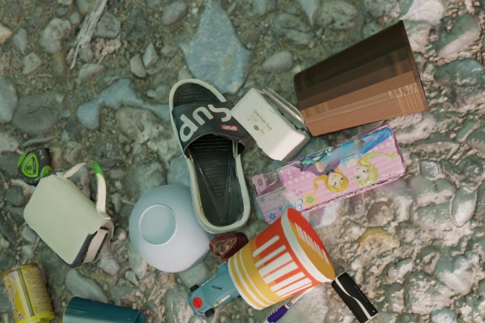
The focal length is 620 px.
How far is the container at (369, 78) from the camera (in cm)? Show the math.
Edge pixels: (297, 102), (417, 66)
Physical size: about 18.5 cm
Size in pixels = sqrt((417 - 297)^2 + (102 - 66)^2) = 125 px
Distance from the camera = focal length * physical size / size in pixels = 620 * 18.5 / 125 = 91.8 cm
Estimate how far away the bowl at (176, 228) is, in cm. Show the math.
Edge pixels: (170, 184), (170, 273)
Physical size: about 14.6 cm
Size in pixels = 273 - 184 = 89 px
Distance from the camera = focal length * physical size / size in pixels = 620 * 14.6 / 89 = 101.7 cm
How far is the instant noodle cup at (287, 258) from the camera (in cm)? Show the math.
Edge pixels: (237, 291), (319, 238)
Physical size: about 14.8 cm
Size in pixels = sqrt((319 - 237)^2 + (291 - 238)^2) = 98 px
Distance from the camera = focal length * physical size / size in pixels = 620 * 14.8 / 98 = 93.6 cm
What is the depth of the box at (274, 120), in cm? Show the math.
Edge pixels: (244, 94), (300, 150)
Physical size: about 12.1 cm
Size in pixels = sqrt((300 - 244)^2 + (150 - 94)^2) = 79 px
Distance from the camera = focal length * physical size / size in pixels = 620 * 12.1 / 79 = 95.0 cm
